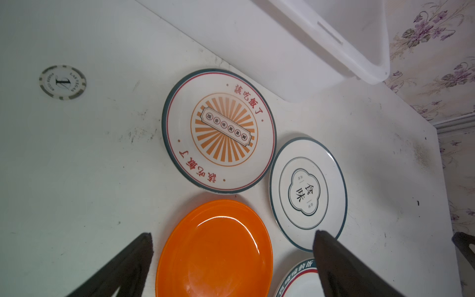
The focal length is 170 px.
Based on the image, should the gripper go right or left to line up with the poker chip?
Left
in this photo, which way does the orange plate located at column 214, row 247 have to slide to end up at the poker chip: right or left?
Left
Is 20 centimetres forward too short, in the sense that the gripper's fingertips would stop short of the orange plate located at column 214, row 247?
No
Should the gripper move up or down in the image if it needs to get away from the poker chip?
Down
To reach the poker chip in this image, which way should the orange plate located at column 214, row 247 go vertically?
Up
